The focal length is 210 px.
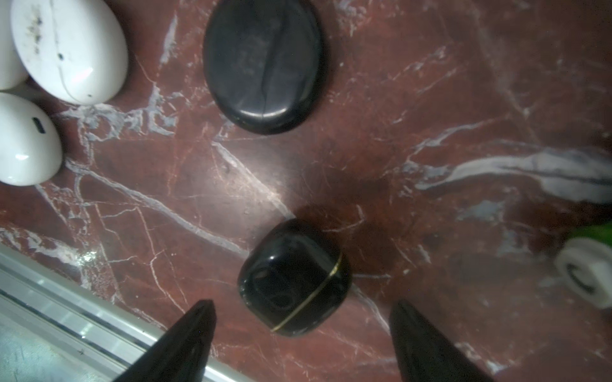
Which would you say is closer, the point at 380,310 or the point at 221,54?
the point at 221,54

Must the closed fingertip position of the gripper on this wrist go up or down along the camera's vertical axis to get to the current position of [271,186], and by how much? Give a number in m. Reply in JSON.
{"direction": "up", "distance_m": 0.052}

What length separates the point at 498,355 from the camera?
103 millimetres

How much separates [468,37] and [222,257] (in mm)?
147

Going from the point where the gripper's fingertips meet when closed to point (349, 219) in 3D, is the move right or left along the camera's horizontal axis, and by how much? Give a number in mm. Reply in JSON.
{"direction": "right", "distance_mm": 23}

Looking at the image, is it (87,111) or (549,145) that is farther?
(87,111)

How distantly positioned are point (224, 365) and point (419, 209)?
0.529 ft

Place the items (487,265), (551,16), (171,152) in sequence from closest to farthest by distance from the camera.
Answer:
1. (551,16)
2. (487,265)
3. (171,152)

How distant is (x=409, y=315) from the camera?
81mm

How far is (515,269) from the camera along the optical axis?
0.092 metres

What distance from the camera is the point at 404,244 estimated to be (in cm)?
10.0

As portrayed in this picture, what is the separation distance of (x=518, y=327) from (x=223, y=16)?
172mm

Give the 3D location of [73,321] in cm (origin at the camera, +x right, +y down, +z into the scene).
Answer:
(-19.0, 10.5, 17.9)

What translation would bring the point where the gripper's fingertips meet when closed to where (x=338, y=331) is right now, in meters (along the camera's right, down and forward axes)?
(0.021, 0.025, 0.026)

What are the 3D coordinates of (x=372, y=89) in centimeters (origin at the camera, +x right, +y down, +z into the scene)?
(2.9, -3.7, 8.7)

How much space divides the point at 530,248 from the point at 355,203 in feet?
0.236

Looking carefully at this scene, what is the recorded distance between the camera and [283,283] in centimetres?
9.3

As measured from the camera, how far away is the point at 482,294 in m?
0.098

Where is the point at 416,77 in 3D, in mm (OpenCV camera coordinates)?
(45, -40, 83)

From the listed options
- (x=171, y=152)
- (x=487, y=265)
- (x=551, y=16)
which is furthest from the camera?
(x=171, y=152)

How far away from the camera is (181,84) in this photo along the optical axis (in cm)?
10.6

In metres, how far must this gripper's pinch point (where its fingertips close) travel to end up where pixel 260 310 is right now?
0.020

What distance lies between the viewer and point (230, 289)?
13.2 centimetres

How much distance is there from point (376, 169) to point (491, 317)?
0.276 feet

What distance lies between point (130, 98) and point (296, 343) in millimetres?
160

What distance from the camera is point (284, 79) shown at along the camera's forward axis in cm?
7.4
